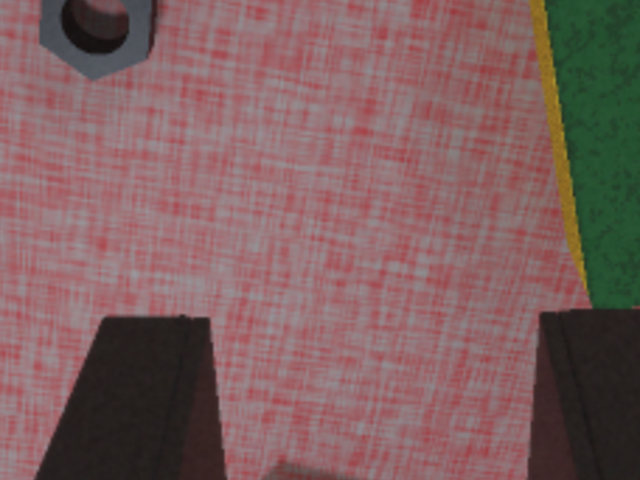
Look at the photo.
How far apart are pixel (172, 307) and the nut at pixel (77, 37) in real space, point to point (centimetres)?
Around 8 cm.

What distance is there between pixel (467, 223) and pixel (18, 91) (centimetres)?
Around 12 cm.

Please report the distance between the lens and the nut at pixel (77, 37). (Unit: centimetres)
Around 30 cm.

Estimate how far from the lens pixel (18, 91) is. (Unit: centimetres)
Around 31 cm.

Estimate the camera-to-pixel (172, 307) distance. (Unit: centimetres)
Around 34 cm.

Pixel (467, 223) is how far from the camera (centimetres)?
Around 33 cm.

